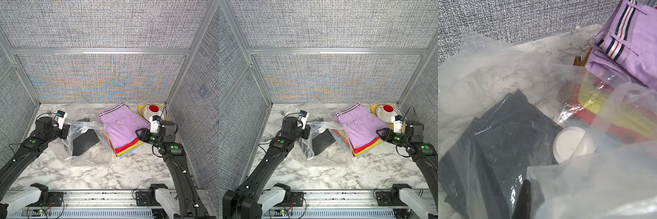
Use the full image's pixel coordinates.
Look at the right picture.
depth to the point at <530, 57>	44.9 cm
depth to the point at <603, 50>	24.8 cm
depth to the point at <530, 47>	47.9 cm
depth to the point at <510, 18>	44.6 cm
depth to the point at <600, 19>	64.7 cm
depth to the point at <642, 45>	26.9 cm
